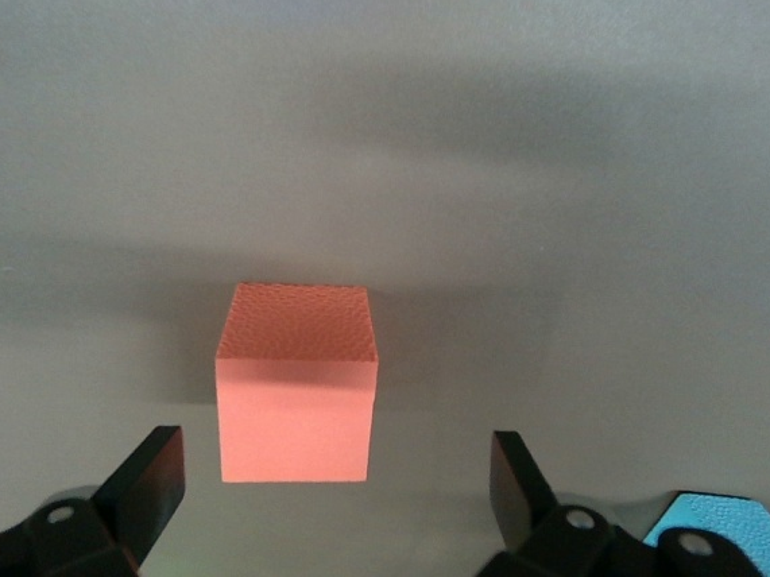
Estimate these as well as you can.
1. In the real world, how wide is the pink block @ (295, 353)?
approx. 5.9 cm
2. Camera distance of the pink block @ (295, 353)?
approx. 19.6 cm
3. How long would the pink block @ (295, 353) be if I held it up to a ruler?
approx. 8.3 cm
